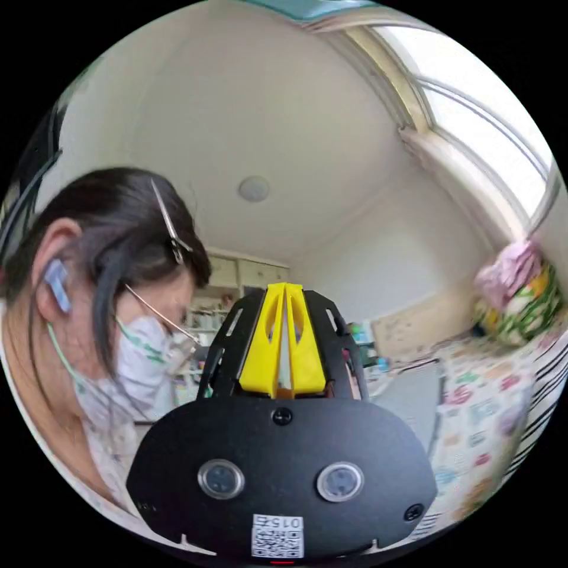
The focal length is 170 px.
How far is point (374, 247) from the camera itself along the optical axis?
282.1 cm

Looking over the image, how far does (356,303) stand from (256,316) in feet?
10.702

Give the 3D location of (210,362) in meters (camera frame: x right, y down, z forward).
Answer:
(-0.034, 0.033, 0.067)

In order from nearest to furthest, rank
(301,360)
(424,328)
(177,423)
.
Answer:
(177,423), (301,360), (424,328)

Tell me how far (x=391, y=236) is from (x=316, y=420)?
3.307 m

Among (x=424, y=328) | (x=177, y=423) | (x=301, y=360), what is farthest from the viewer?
(x=424, y=328)

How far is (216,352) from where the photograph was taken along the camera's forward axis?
0.071m

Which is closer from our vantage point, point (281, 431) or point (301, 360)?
point (281, 431)

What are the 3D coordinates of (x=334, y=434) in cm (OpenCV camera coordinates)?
(1.5, 4.4, 3.8)

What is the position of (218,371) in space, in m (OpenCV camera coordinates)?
(-0.029, 0.035, 0.064)

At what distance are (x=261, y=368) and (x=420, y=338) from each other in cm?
281.9

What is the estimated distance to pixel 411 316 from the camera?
212.0 cm

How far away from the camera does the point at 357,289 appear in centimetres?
304.5

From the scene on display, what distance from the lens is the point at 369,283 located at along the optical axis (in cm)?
286.5

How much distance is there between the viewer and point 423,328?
6.343 feet

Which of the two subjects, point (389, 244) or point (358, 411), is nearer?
point (358, 411)

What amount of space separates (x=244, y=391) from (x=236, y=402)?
0.041ft

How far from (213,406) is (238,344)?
3.2 cm

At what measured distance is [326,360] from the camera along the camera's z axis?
68 millimetres

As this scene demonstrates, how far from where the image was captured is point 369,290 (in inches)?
112.39

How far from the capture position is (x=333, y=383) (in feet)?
0.195

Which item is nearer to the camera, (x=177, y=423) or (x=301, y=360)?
(x=177, y=423)
